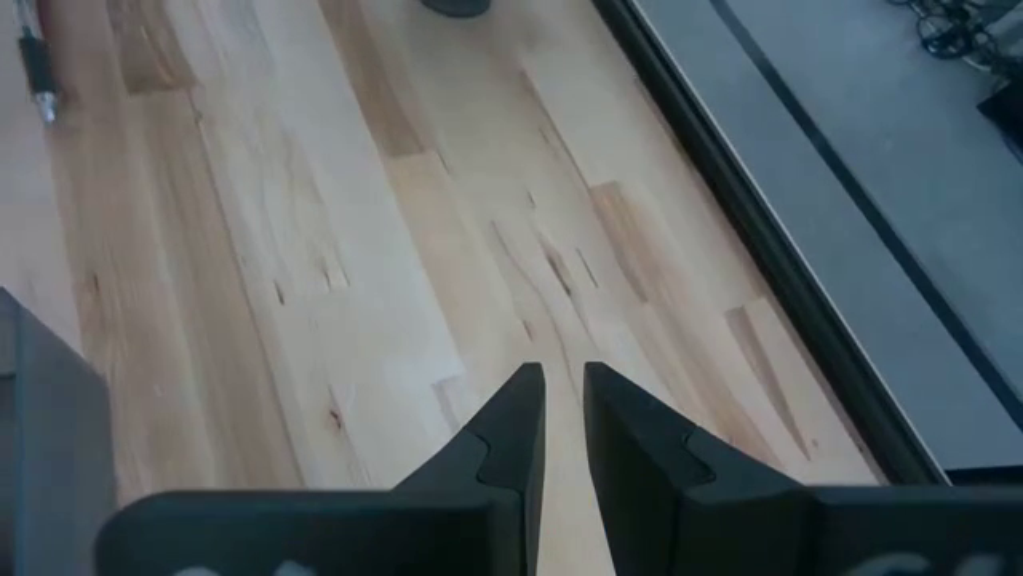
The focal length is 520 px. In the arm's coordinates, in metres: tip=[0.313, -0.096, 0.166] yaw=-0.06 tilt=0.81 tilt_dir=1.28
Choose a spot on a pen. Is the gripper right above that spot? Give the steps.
Pen: pixel (34, 47)
Going straight down, the gripper lands at: (451, 463)
Offset right in the picture ≈ -0.261 m
Offset up in the picture ≈ 0.226 m
Picture right, in the arm's axes = (cos(yaw), sin(yaw)) = (cos(-0.06), sin(-0.06)) = (0.998, -0.060)
Picture up, in the arm's axes = (-sin(yaw), cos(yaw)) = (0.060, 0.998)
Move = offset right × picture right + offset up × picture up = -0.261 × (0.998, -0.060) + 0.226 × (0.060, 0.998) = (-0.247, 0.241) m
Target = tip + move = (0.313, -0.096) + (-0.247, 0.241) = (0.066, 0.145) m
Distance to move = √((-0.247)² + 0.241²) = 0.345 m
Lined up (within 0.02 m)? 0.345 ≥ 0.02, so no
